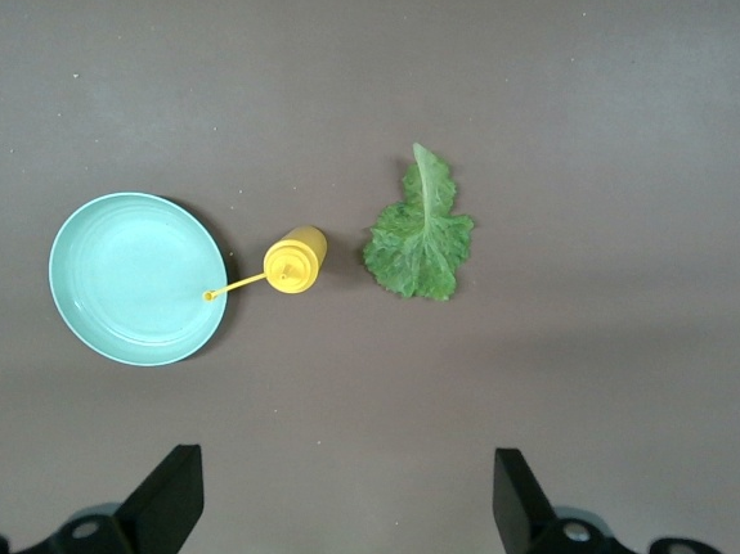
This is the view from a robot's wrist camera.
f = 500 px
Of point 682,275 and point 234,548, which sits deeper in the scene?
point 234,548
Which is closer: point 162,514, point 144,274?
point 162,514
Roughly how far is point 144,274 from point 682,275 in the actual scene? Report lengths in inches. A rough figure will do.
approx. 25 inches
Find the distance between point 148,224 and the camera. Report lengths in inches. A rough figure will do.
approx. 22 inches
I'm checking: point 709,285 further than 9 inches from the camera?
yes
